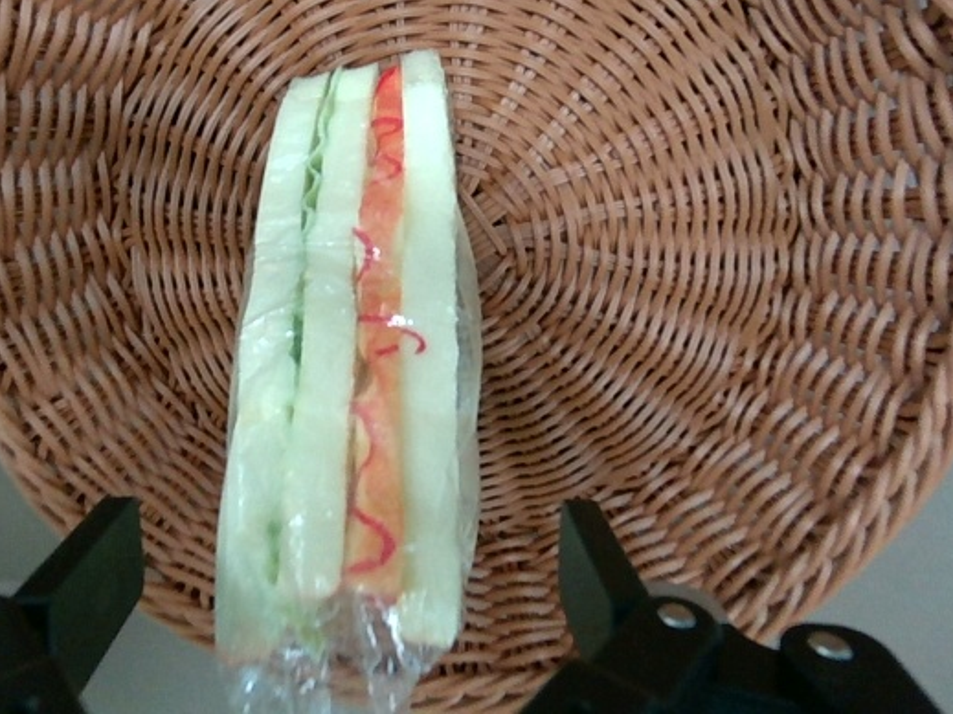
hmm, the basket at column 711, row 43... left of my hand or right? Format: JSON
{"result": "right"}
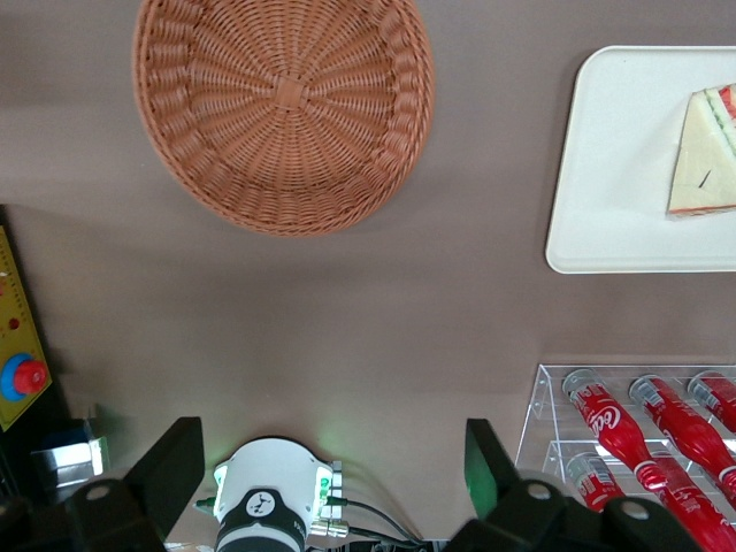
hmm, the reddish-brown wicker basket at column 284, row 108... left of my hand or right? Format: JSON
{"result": "left"}
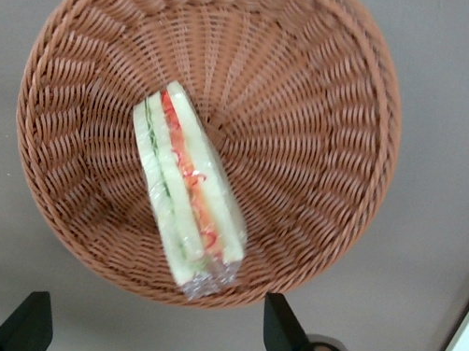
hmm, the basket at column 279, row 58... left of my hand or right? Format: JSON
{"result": "right"}
